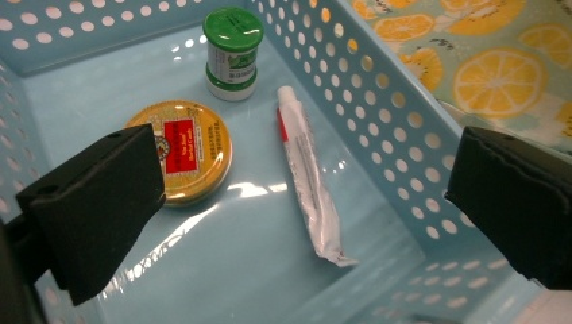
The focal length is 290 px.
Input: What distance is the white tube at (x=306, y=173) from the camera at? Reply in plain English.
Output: The distance between the lens and the white tube at (x=306, y=173) is 7.5 in.
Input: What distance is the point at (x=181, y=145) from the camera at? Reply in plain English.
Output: The distance between the lens and the point at (x=181, y=145) is 7.2 in.
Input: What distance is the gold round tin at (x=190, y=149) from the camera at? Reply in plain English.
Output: The distance between the lens and the gold round tin at (x=190, y=149) is 7.2 in.
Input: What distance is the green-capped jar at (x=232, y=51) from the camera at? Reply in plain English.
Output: The distance between the lens and the green-capped jar at (x=232, y=51) is 7.3 in.
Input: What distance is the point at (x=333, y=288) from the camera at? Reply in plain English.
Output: The distance between the lens and the point at (x=333, y=288) is 7.2 in.
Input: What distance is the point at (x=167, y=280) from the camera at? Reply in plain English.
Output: The distance between the lens and the point at (x=167, y=280) is 6.8 in.
